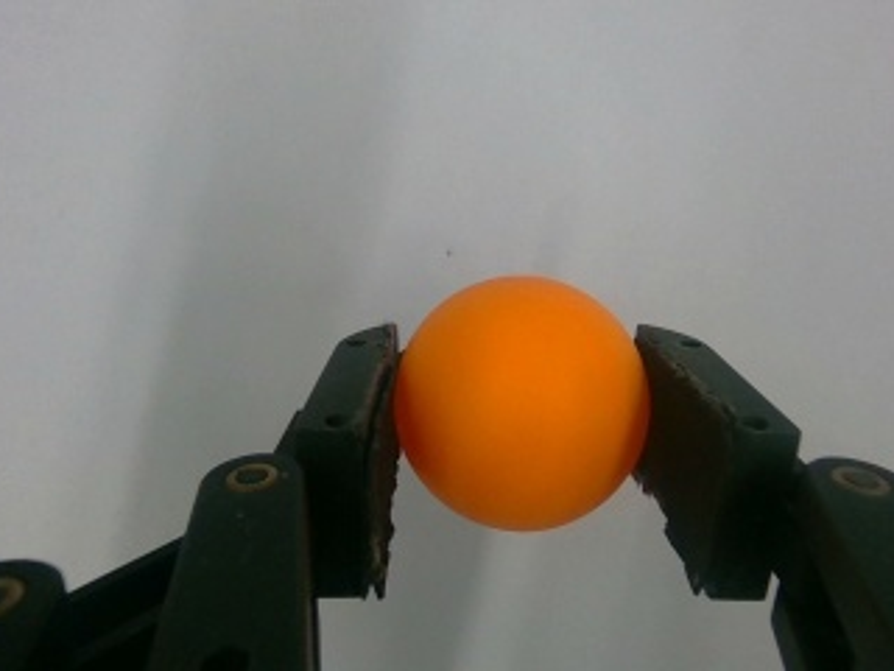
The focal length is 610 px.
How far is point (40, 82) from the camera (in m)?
0.192
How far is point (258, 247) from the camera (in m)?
0.182
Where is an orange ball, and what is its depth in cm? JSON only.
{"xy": [523, 387], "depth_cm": 7.7}
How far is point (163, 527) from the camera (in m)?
0.181
